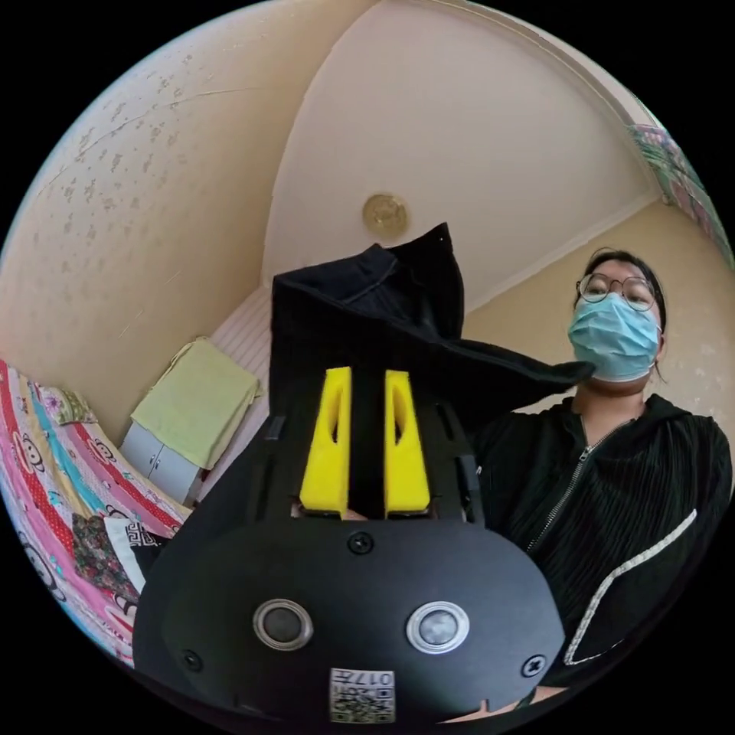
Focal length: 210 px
Operator: Give me the depth of the spot at pixel (447, 220). A rough figure will do.
Robot: 178 centimetres
